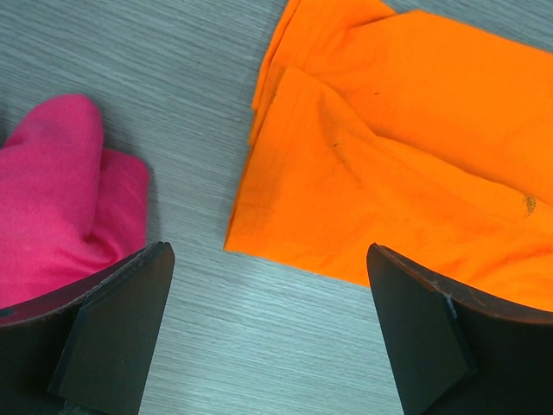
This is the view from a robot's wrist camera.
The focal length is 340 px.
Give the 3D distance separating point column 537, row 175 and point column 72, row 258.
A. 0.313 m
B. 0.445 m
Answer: A
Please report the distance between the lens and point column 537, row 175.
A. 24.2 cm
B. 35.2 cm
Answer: A
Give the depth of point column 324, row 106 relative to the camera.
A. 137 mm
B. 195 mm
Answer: B
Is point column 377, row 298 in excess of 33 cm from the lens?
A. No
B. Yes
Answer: A
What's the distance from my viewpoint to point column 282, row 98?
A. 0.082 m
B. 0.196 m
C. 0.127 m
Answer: B
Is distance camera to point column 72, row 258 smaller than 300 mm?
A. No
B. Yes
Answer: B
